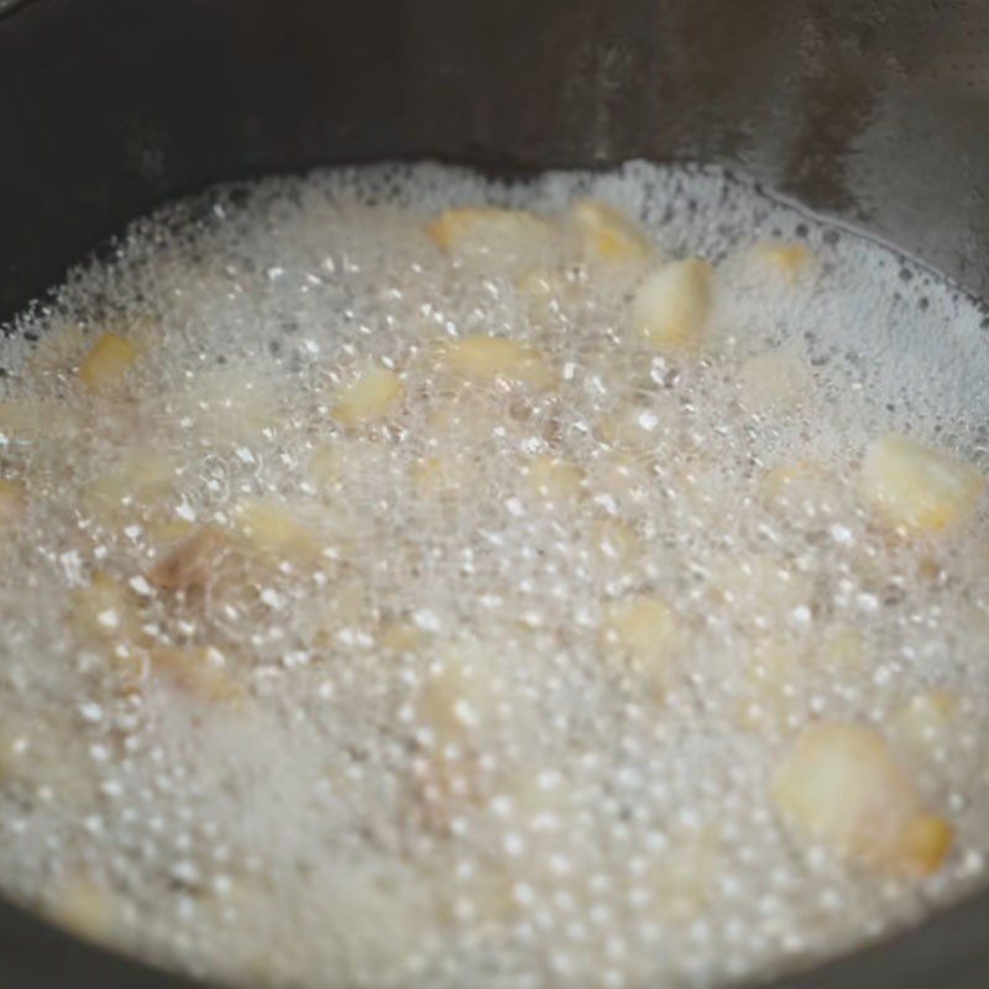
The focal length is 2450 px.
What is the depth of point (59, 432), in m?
0.436
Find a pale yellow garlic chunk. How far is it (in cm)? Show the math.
Pixel: (858, 800)
Edges: (793, 748), (941, 863)
Apparent size = sqrt((941 - 793)^2 + (863 - 748)^2) = 187 px
Real size ≈ 2.9 cm
Distance = focal length * real size / apparent size = 2450 * 2.9 / 187 = 38.0 cm
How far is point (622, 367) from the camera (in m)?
0.448
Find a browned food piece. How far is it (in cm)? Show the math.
Pixel: (192, 561)
Edges: (158, 587), (226, 534)
Apparent size = sqrt((226 - 158)^2 + (587 - 534)^2) = 86 px
Real size ≈ 1.5 cm
Distance = focal length * real size / apparent size = 2450 * 1.5 / 86 = 42.7 cm
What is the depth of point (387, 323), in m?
0.458
